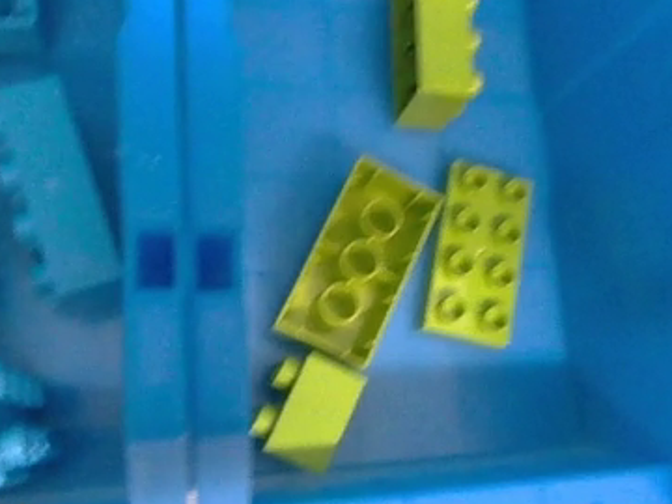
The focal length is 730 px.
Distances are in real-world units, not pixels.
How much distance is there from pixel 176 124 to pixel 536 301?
0.563 feet

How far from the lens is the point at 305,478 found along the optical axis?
211 mm

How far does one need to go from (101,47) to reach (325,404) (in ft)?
0.48

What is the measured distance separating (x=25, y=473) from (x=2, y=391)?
0.04 meters

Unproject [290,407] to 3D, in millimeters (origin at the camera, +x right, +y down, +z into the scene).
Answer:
(-13, 45, 210)

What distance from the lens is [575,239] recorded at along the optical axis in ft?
0.86

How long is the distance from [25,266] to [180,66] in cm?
11.8

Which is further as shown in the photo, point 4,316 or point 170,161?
point 4,316

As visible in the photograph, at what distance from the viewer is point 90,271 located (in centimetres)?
21.1

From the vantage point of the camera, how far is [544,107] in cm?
28.5

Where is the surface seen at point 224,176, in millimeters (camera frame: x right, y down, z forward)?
(-21, -14, 142)

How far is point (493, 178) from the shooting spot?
26.7 cm

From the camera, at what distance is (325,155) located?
266mm

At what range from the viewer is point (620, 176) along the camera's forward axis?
238 mm

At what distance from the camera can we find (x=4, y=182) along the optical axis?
214 millimetres

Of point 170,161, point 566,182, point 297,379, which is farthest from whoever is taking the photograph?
point 566,182

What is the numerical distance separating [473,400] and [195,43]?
0.534 ft

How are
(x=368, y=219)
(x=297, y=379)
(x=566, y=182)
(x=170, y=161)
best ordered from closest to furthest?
(x=170, y=161)
(x=297, y=379)
(x=368, y=219)
(x=566, y=182)

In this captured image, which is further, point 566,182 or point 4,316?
point 566,182

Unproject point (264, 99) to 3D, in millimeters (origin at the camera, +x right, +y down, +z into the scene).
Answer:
(-25, -54, 267)

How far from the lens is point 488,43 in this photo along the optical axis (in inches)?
11.53

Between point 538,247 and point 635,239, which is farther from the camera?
point 538,247
